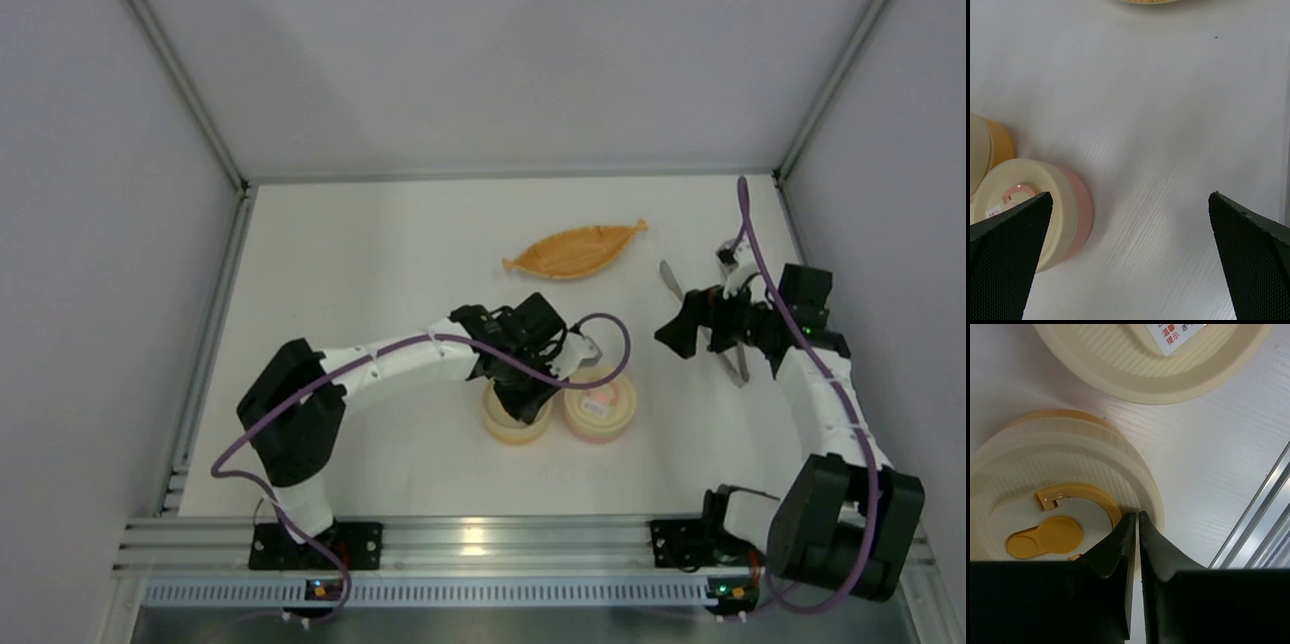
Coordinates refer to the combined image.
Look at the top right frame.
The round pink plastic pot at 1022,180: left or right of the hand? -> left
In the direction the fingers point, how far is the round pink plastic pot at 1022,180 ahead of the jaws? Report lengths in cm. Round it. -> 7
